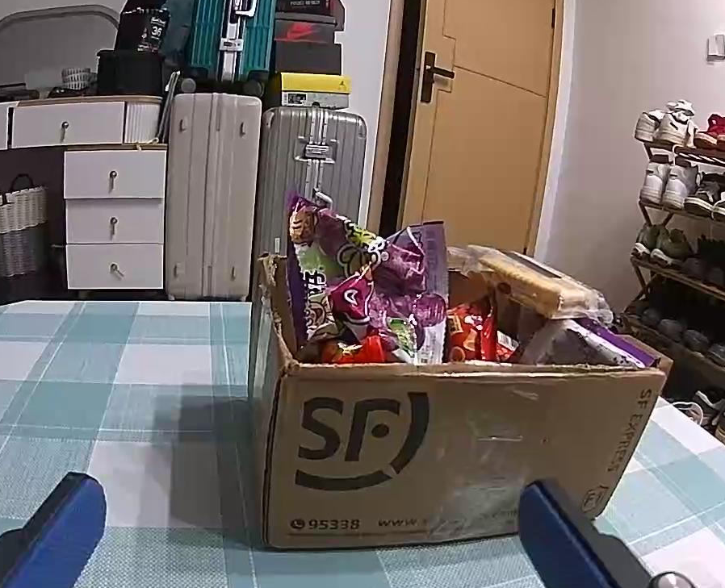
<question>Which of the point at (422, 135) or the point at (228, 191) is the shorter distance from the camera?</question>
<answer>The point at (228, 191) sits closer.</answer>
<question>Give the depth of the point at (671, 20) relative to the camera.</question>
<answer>Somewhere near 2.17 m.</answer>
<question>What's the depth to the point at (108, 173)?</question>
<answer>Somewhere near 1.68 m.</answer>
<question>Could you estimate how far the point at (442, 38) is from the camera?</question>
<answer>I'd estimate 2.57 m.</answer>
<question>In this photo, does the point at (311, 160) lie less than 0.9 m from the point the shot was taken from? True or false?</question>
<answer>false</answer>
